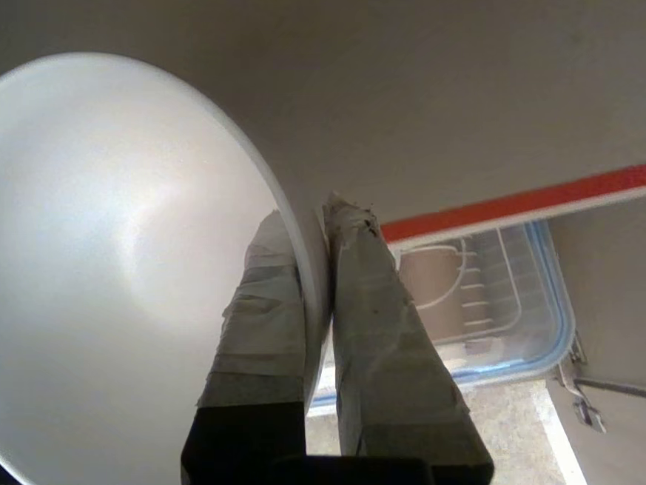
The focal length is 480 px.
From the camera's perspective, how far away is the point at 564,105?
0.23 metres

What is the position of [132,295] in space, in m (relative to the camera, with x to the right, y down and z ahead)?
(-0.068, 0.019, 0.166)

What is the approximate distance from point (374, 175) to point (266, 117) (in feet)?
0.22

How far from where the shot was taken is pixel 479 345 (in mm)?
395

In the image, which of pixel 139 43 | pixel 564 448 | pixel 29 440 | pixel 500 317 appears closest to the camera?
pixel 29 440

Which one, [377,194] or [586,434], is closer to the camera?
[377,194]

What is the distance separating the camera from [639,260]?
315 millimetres

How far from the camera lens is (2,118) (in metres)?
0.12

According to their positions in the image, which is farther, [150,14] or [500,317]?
[500,317]

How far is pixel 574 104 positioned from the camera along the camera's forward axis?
22.6cm

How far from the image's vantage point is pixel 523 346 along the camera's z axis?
0.39m

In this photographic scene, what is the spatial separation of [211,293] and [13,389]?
68mm

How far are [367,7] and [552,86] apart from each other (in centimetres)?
10.3

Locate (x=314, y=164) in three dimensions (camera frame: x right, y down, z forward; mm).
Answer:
(-5, -39, 241)

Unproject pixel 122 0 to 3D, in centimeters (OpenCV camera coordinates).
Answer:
(-12.9, -15.6, 29.6)

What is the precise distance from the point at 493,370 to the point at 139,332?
30.3cm

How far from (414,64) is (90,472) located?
0.739 ft

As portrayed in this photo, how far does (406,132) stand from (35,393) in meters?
0.19

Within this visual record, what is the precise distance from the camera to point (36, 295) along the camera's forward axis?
15.1 cm

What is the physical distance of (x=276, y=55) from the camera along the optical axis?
0.867 ft

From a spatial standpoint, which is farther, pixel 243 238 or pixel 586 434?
pixel 586 434

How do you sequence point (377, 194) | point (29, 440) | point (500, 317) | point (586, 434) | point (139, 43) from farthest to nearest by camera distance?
point (586, 434), point (500, 317), point (139, 43), point (377, 194), point (29, 440)

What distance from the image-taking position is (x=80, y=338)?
0.16 metres
